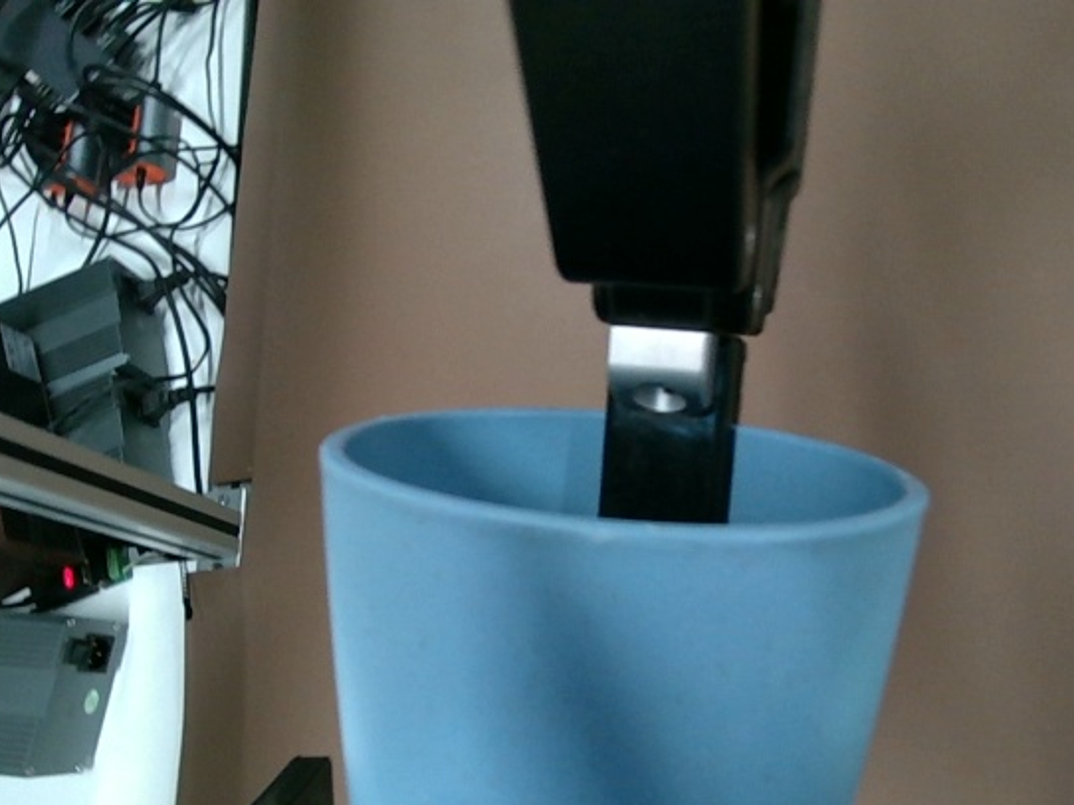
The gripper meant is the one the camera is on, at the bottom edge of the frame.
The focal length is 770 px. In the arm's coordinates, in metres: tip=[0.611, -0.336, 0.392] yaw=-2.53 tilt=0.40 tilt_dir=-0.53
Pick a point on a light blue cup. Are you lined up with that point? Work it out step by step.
Light blue cup: at (607, 718)
Spot straight below the gripper: (562, 774)
Gap right in the picture ≈ 0.025 m
Gap up in the picture ≈ 0.013 m
Picture right, in the arm's axes = (cos(yaw), sin(yaw)) = (cos(-2.53), sin(-2.53)) = (-0.819, -0.574)
Picture up, in the arm's axes = (-sin(yaw), cos(yaw)) = (0.574, -0.819)
Move = gap right × picture right + gap up × picture up = 0.025 × (-0.819, -0.574) + 0.013 × (0.574, -0.819) = (-0.013, -0.025) m
New position = tip + move = (0.611, -0.336) + (-0.013, -0.025) = (0.598, -0.361) m
Length of the move = √((-0.013)² + (-0.025)²) = 0.028 m
Lined up (within 0.02 m)? 0.028 ≥ 0.02, so no
